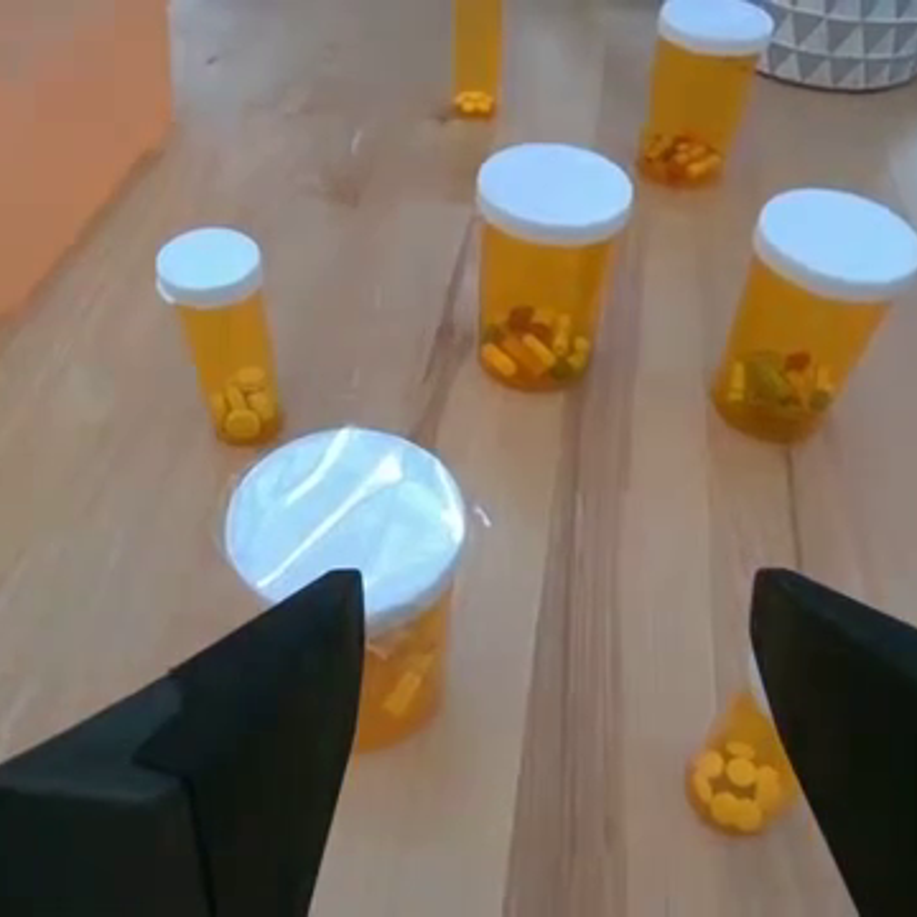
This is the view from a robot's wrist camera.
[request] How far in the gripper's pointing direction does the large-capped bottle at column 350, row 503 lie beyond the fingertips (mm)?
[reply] 47 mm.
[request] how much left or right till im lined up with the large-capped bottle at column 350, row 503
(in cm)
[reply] 3.6 cm left.
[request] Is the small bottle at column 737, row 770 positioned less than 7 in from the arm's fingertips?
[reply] Yes.
